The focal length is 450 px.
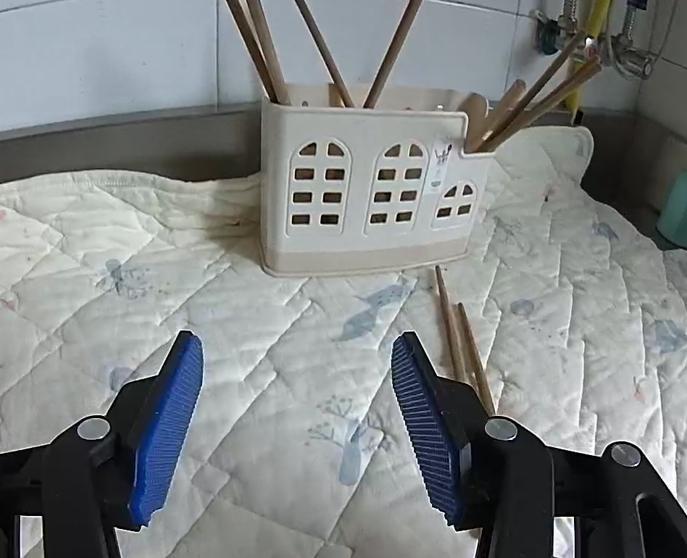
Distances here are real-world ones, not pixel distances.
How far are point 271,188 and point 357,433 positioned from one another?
0.593ft

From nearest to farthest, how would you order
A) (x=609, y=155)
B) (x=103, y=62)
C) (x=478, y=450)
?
(x=478, y=450), (x=103, y=62), (x=609, y=155)

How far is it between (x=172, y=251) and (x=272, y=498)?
236 millimetres

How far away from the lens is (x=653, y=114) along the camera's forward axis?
56.2cm

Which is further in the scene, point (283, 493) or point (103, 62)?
point (103, 62)

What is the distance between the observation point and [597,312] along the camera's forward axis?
36.0 centimetres

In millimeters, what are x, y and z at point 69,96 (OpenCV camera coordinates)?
(-228, -150, 300)

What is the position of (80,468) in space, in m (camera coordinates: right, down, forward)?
(-0.043, 0.034, 0.062)

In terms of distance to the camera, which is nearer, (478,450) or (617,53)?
(478,450)

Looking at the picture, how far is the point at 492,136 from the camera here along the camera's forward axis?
348 millimetres

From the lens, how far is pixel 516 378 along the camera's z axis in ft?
0.97

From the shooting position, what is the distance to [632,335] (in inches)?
13.27

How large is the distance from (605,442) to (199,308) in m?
0.30

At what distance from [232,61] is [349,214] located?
16.9cm

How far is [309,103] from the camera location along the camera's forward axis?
333mm

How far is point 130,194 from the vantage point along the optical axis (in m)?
0.34

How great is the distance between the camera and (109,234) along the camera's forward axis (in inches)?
13.59

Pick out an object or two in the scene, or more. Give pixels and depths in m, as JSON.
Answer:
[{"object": "white utensil caddy", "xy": [369, 188], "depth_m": 0.327}, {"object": "quilted mat", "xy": [221, 311], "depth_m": 0.319}]
